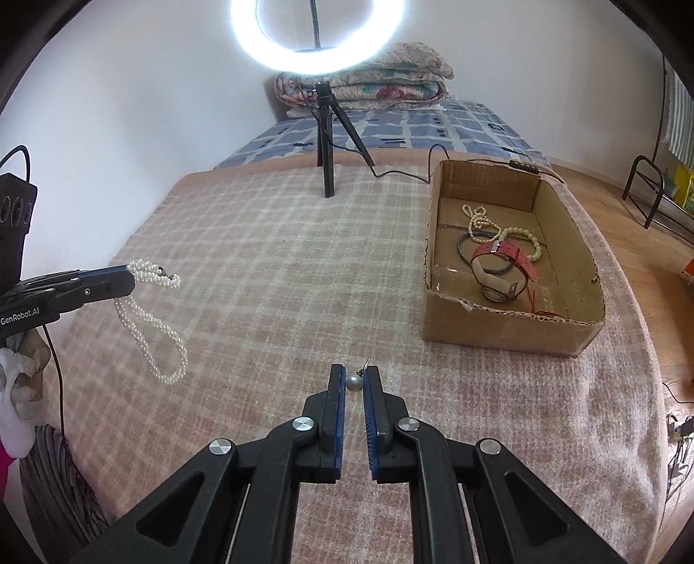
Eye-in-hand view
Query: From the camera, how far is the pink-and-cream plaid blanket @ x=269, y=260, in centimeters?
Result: Looking through the camera, the pink-and-cream plaid blanket @ x=269, y=260 is about 32.8 cm away.
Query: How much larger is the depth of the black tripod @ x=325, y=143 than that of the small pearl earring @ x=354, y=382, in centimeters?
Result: Taking the small pearl earring @ x=354, y=382 as the reference, the black tripod @ x=325, y=143 is farther away by 26.8 cm.
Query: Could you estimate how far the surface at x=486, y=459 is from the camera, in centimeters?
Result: The distance between the lens and the surface at x=486, y=459 is 6.0 cm.
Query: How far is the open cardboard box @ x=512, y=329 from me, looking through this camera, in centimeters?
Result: Along the camera's viewing axis, the open cardboard box @ x=512, y=329 is 17.5 cm out.
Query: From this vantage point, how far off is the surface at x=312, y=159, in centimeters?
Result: From the viewpoint of this photo, the surface at x=312, y=159 is 53.4 cm away.
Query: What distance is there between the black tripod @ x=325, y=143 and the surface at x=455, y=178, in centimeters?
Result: From the black tripod @ x=325, y=143 to the surface at x=455, y=178 it is 21.5 cm.
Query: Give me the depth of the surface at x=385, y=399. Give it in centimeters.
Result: Relative to the camera, the surface at x=385, y=399 sits at a depth of 9.6 cm.
